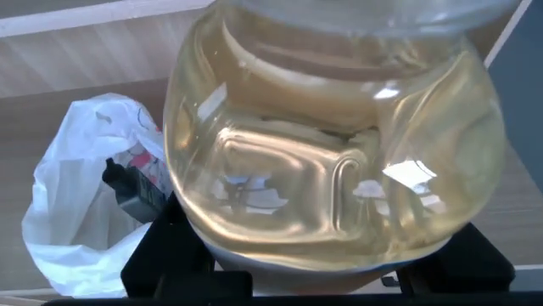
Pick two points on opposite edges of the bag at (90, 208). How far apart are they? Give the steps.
True span ≈ 30.3 cm
Edges: (55, 288), (137, 103)
Span in the image = √((137 - 55)² + (288 - 103)²) = 202 px
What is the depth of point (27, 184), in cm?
57.6
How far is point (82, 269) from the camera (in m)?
0.37
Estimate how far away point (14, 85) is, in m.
0.71
